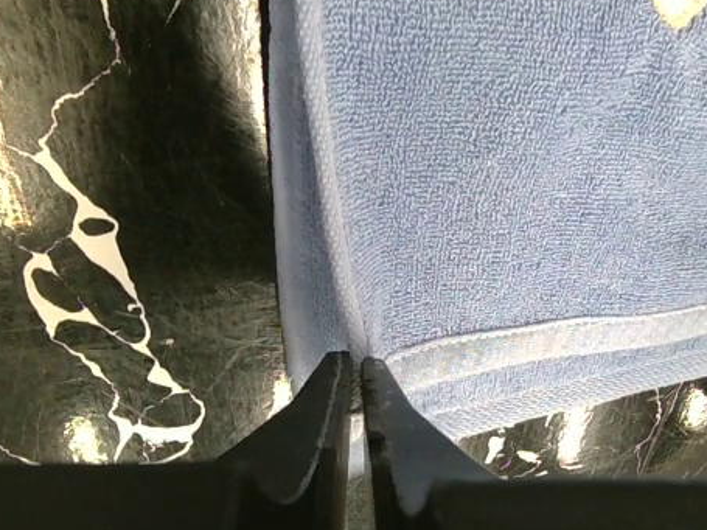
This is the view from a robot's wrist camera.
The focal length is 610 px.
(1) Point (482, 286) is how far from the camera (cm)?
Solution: approximately 17.7 centimetres
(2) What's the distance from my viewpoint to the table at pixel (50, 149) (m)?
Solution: approximately 0.131 metres
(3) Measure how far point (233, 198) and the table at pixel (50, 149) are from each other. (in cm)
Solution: approximately 4.1 centimetres
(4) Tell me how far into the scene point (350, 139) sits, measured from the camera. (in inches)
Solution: approximately 5.7 inches
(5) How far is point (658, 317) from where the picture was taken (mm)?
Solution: approximately 207 millimetres
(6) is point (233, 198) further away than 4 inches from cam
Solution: yes
